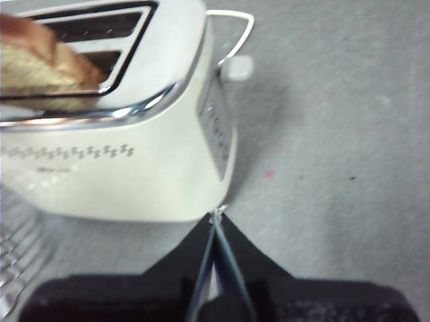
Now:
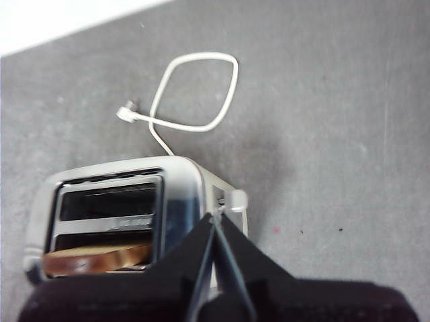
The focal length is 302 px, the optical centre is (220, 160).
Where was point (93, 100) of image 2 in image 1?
hidden
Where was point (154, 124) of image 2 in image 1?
hidden
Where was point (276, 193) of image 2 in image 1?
[275, 136]
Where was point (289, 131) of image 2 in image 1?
[301, 79]
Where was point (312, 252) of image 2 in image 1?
[313, 200]
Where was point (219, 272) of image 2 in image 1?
on the gripper
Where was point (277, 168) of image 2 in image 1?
[281, 112]
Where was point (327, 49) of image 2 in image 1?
[351, 17]
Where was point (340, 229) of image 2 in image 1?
[353, 178]
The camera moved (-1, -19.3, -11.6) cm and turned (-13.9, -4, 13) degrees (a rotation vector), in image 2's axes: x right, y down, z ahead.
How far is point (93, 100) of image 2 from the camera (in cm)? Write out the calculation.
Match in image 1: hidden, so can't triangulate
Estimated depth ≈ 69.2 cm
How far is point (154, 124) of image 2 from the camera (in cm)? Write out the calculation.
Match in image 1: hidden, so can't triangulate
Estimated depth ≈ 60.6 cm
